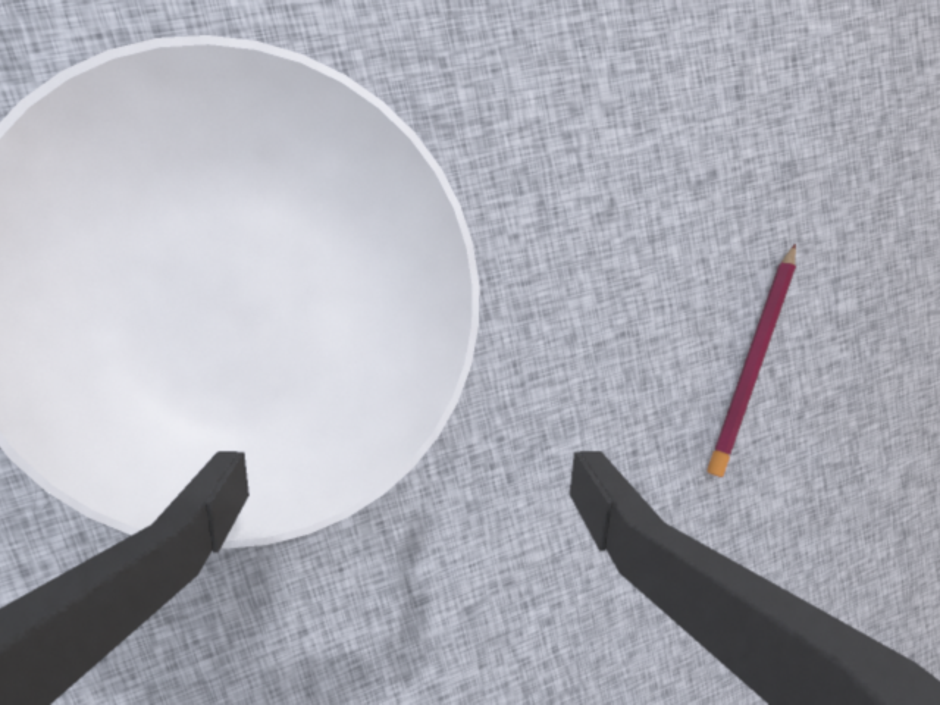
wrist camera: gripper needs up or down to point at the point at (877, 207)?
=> up
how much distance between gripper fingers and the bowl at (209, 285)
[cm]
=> 13.3 centimeters
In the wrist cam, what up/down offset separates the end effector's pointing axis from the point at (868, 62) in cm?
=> 13.7 centimeters up
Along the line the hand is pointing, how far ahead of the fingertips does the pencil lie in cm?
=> 14.1 centimeters
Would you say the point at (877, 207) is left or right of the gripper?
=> right
